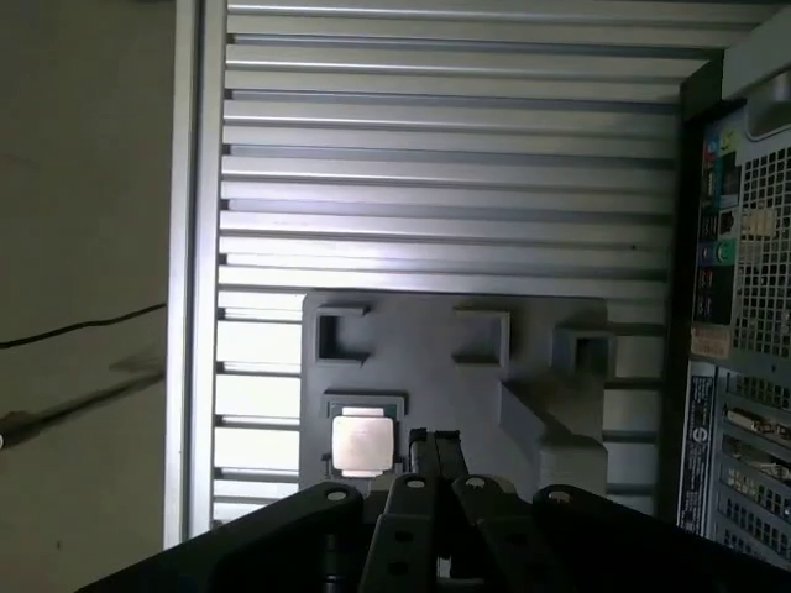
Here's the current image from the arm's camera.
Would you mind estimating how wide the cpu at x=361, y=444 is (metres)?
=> Roughly 0.044 m.
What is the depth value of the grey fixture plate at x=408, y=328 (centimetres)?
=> Roughly 34.9 cm.
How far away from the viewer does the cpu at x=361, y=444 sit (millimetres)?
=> Roughly 337 mm.
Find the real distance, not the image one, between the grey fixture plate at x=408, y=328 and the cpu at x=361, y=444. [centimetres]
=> Roughly 8.7 cm.
